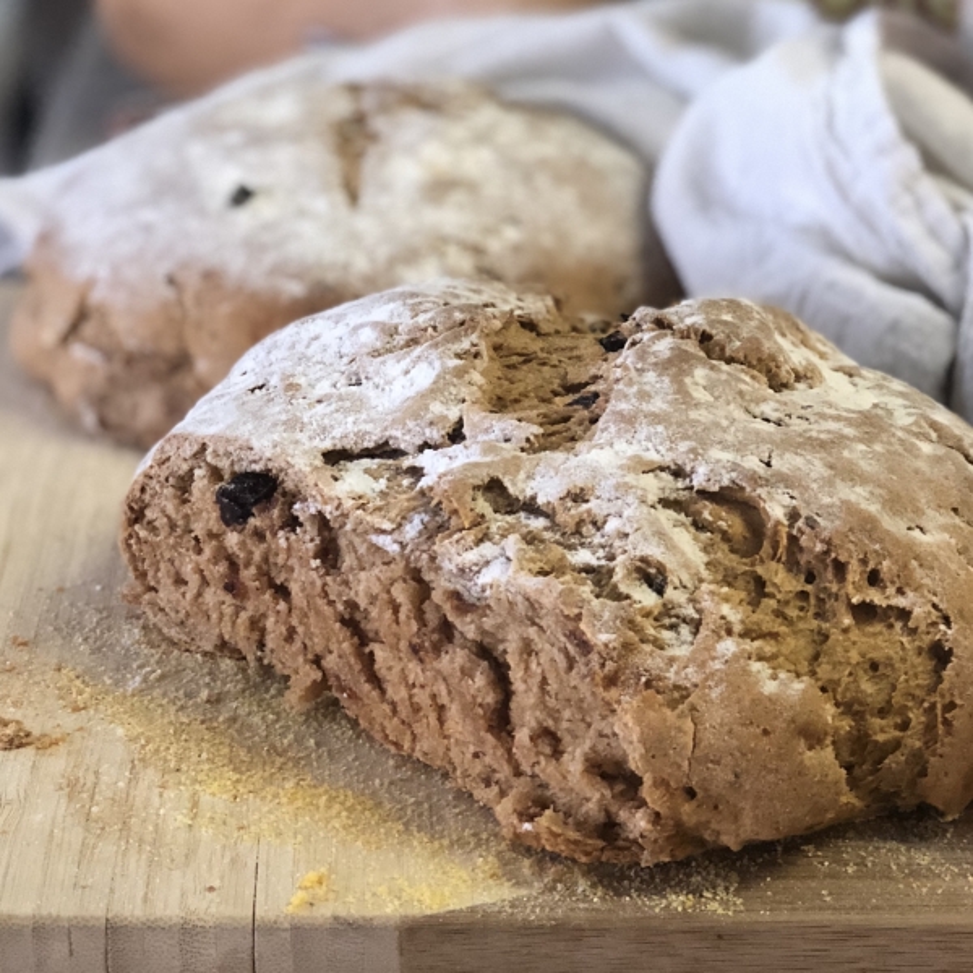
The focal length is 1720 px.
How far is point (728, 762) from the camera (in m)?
0.354
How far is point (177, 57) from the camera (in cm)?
66.2
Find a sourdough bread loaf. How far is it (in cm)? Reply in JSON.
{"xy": [305, 229], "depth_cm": 49.0}
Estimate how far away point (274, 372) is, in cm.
41.0
